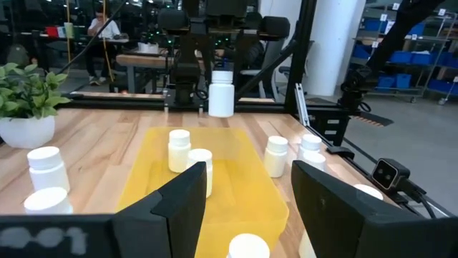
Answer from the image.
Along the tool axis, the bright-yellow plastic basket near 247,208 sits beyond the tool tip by 19.4 cm.
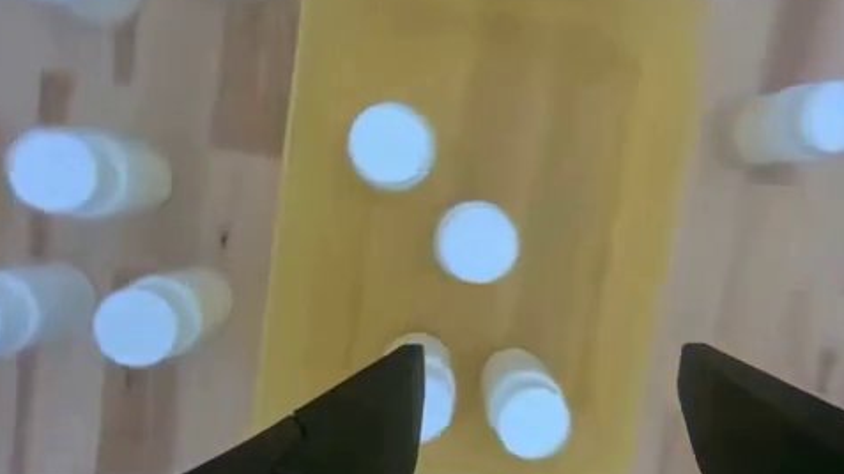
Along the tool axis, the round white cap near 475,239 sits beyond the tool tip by 15.3 cm.
